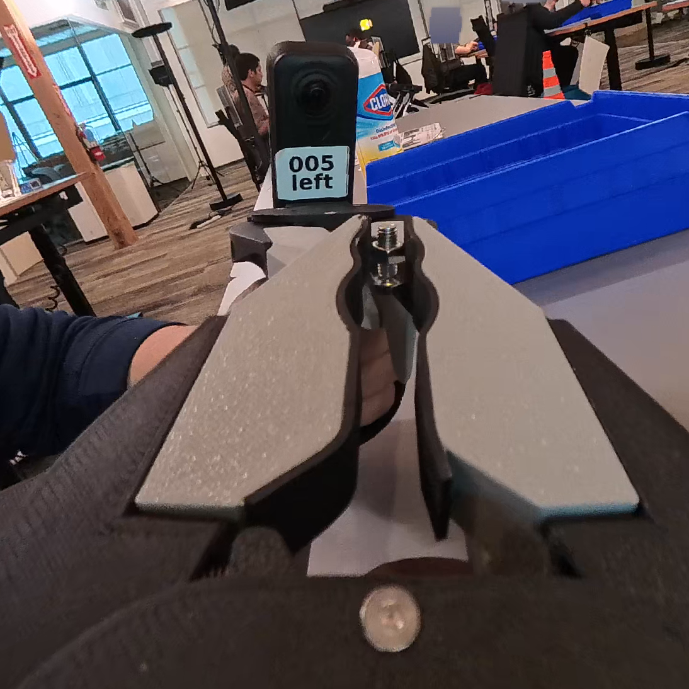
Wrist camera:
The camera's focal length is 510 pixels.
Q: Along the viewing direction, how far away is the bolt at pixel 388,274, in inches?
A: 5.1
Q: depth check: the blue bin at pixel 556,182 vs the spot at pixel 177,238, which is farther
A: spot at pixel 177,238
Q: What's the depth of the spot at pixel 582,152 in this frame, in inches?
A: 13.8
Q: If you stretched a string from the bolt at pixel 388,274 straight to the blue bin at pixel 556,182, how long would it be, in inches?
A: 11.9
